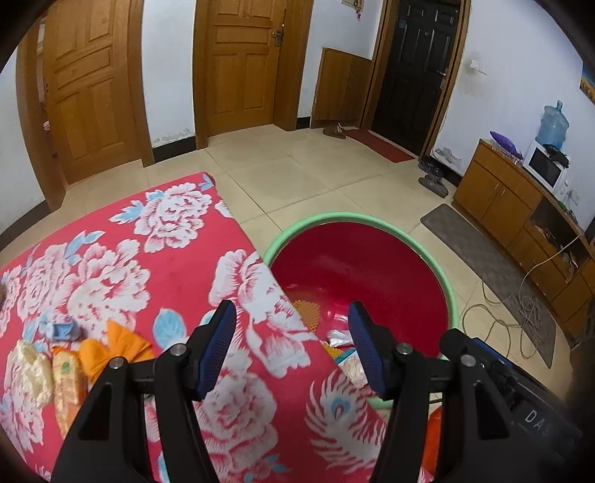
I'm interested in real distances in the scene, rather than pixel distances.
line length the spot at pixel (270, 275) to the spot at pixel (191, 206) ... 15 cm
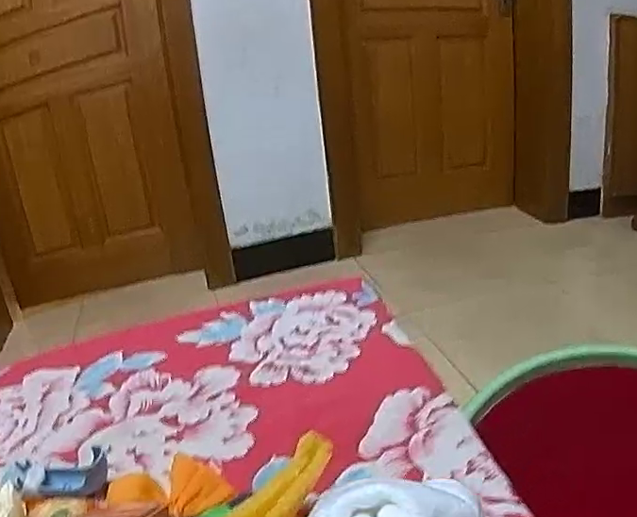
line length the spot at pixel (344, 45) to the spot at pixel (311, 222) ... 62 cm
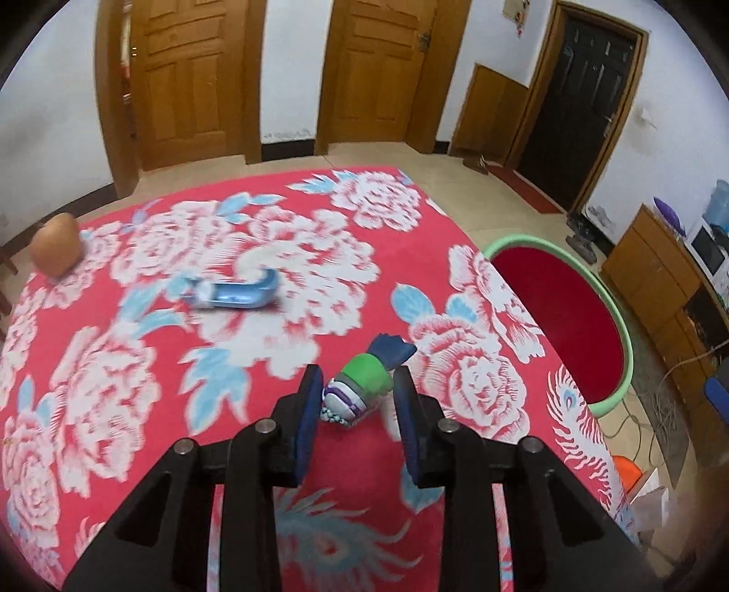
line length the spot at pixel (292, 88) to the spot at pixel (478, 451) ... 178 cm
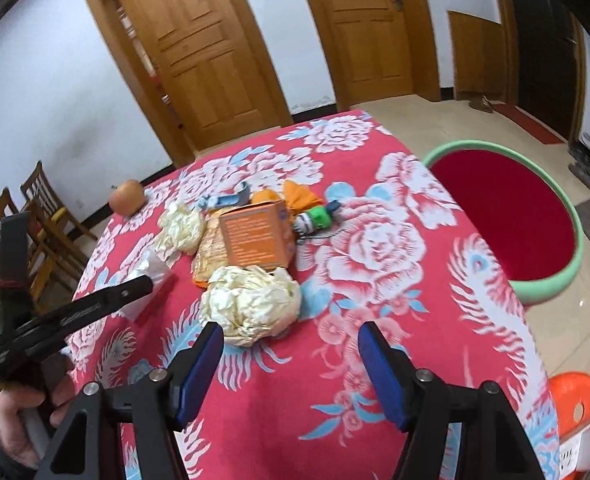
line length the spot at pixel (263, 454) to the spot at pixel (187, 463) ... 6 cm
